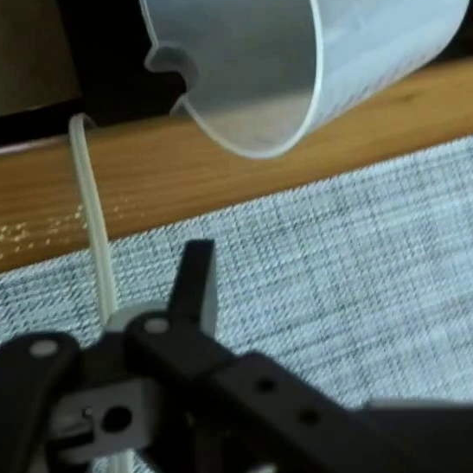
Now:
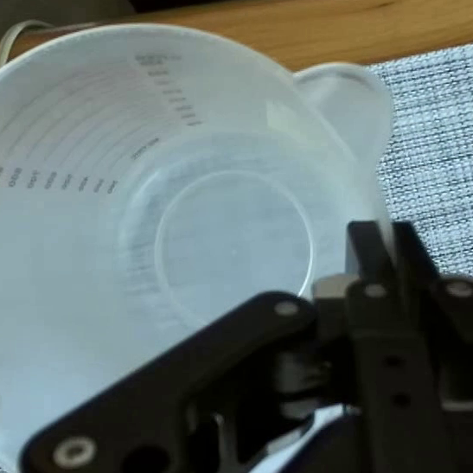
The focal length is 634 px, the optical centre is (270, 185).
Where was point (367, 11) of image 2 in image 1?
[393, 105]
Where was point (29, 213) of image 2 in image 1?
hidden
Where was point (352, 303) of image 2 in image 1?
on the gripper
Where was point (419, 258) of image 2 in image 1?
on the gripper
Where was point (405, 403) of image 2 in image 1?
on the gripper
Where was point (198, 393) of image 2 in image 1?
on the gripper
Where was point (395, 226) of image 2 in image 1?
on the gripper
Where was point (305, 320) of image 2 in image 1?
on the gripper
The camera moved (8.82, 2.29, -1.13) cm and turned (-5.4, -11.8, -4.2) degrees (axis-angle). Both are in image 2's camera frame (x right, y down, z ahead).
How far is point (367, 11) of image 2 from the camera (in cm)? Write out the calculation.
Same point in image 1: (393, 105)
Lens distortion: small
Corrected for the turn = (393, 105) rotated by (5.4, 11.8, 4.2) degrees = (548, 51)
Disparity in x = 548 − 367 = 181 px
Pixels from centre = 548 − 270 = 278 px
Depth = (focal length × move right − pixels from centre × move ahead) / disparity = (634 × 8.82 − 278 × (-1.13)) / 181 = (5591.88 − (-314.14)) / 181 = 5906.02 / 181 = 32.6 cm
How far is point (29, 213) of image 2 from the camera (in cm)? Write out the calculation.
Same point in image 1: hidden, so can't triangulate
Depth by eye ≈ 20.6 cm
